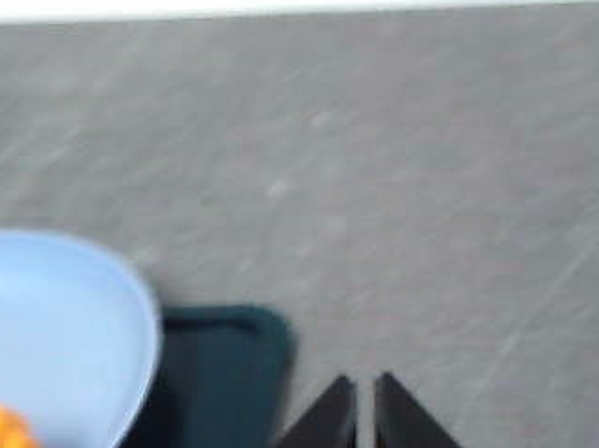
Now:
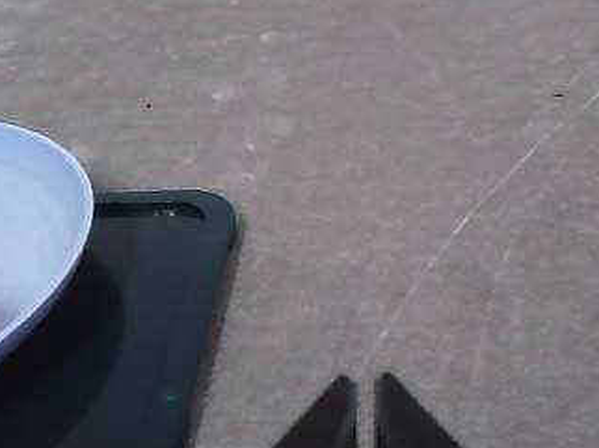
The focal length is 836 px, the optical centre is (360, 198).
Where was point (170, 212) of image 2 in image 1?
[227, 329]
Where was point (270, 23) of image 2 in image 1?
[323, 104]
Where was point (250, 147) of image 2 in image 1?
[304, 251]
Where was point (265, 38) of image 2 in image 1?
[319, 121]
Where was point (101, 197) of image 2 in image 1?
[163, 312]
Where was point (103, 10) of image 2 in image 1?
[163, 88]
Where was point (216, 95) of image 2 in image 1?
[273, 189]
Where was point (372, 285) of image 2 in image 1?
hidden
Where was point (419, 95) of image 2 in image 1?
[468, 190]
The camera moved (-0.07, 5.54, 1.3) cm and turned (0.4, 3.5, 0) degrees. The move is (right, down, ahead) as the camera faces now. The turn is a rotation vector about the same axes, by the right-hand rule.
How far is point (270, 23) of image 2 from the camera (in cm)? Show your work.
Match in image 1: (323, 104)
Lens distortion: small
Without the rotation = (323, 104) rotated by (-0.4, -3.5, 0) degrees = (272, 109)
Disparity in y = 109 − 23 = 86 px
Pixels from centre = 109 − 198 = -89 px
Depth = (focal length × move down − pixels from centre × move ahead) ÷ disparity = (836 × 5.54 − (-89) × 1.3) ÷ 86 = (4631.44 − (-115.7)) ÷ 86 = 4747.14 ÷ 86 = 55.2 cm
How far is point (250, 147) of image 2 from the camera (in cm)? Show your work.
Match in image 1: (304, 251)
Lens distortion: small
Without the rotation = (304, 251) rotated by (-0.4, -3.5, 0) degrees = (252, 257)
Disparity in y = 257 − 147 = 110 px
Pixels from centre = 257 − 198 = 59 px
Depth = (focal length × move down − pixels from centre × move ahead) ÷ disparity = (836 × 5.54 − 59 × 1.3) ÷ 110 = (4631.44 − 76.7) ÷ 110 = 4554.74 ÷ 110 = 41.4 cm
